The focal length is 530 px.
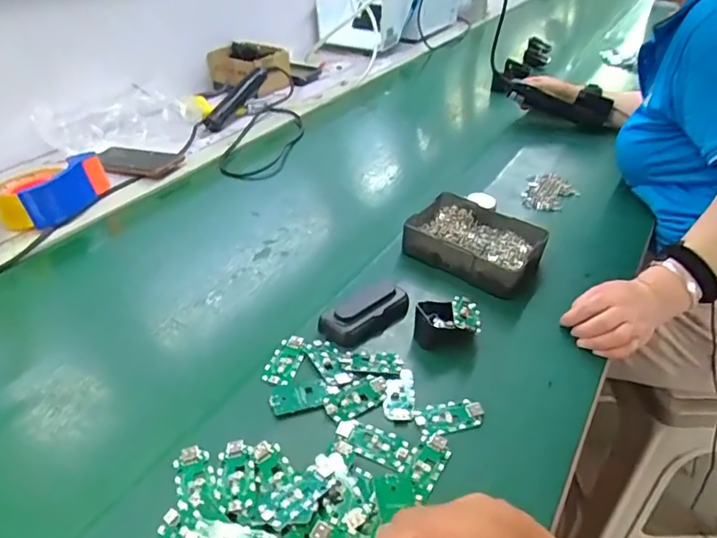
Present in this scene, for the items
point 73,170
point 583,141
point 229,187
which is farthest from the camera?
point 583,141

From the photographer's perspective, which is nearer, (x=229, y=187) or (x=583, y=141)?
(x=229, y=187)

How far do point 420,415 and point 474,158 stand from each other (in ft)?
2.366

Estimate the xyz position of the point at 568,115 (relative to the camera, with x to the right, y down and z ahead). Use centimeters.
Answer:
(42.3, -31.1, 106.0)

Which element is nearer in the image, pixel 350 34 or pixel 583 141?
pixel 583 141

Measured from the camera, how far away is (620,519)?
954mm

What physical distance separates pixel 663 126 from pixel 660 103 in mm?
35

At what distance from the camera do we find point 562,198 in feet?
2.795

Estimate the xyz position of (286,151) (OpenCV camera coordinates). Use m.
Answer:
(-0.131, -0.216, 0.963)

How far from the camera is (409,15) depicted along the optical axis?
4.772ft

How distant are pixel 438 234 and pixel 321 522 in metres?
0.417

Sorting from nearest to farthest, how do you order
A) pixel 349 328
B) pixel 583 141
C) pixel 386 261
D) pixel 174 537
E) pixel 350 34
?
1. pixel 174 537
2. pixel 349 328
3. pixel 386 261
4. pixel 583 141
5. pixel 350 34

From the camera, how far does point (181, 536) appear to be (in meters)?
0.390

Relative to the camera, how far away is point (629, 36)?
1.758 m

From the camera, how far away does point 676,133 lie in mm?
744

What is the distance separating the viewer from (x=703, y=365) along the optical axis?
784 mm

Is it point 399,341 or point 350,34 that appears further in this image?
point 350,34

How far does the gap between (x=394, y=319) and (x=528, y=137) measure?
24.38 inches

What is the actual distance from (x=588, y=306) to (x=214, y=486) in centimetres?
41.8

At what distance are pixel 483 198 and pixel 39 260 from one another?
0.643 m

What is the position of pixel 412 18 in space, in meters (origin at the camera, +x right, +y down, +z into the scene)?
(0.153, -0.711, 1.490)

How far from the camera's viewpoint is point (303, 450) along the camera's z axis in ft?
2.354

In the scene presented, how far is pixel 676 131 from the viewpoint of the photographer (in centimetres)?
74.3
